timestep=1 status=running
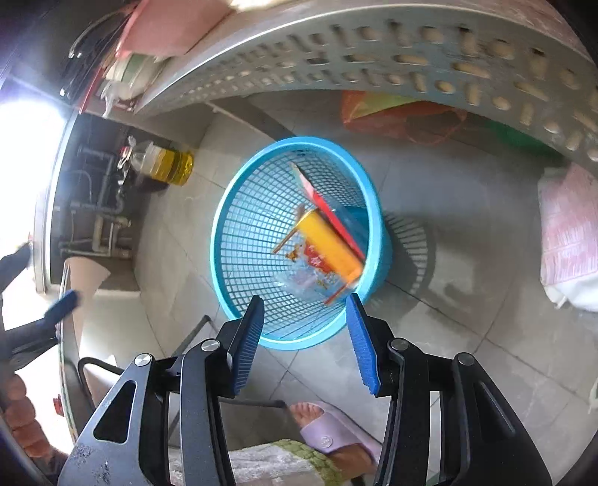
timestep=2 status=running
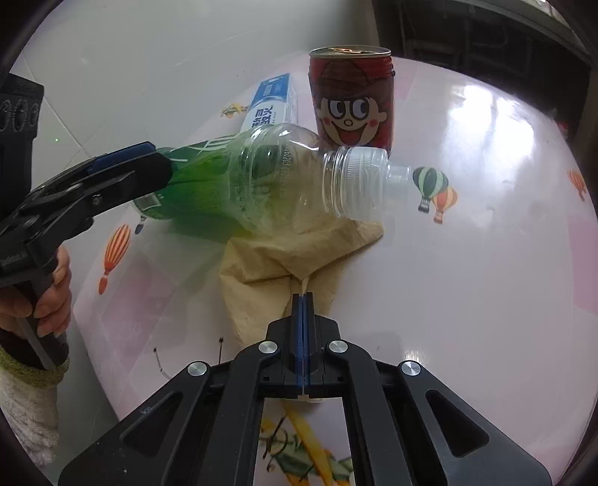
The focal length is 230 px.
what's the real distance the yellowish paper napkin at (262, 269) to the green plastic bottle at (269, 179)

approx. 2.0 in

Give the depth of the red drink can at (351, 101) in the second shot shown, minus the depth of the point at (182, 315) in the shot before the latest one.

-23.9 in

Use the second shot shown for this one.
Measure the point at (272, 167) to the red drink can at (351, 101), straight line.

approx. 3.2 in

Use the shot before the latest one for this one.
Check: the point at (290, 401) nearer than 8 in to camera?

nope

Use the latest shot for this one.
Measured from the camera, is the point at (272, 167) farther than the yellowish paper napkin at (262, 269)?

nope

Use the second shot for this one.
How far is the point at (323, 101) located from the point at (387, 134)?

approx. 2.2 in

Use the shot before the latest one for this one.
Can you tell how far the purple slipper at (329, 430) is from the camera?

approx. 12.7 in

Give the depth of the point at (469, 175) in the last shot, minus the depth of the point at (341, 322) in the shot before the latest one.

-2.6 in

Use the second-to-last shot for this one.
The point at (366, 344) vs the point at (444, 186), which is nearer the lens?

the point at (366, 344)

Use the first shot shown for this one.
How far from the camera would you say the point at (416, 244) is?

approx. 13.3 in

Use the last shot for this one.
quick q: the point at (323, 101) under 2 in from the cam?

nope

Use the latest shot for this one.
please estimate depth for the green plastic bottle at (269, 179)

approx. 4.3 in

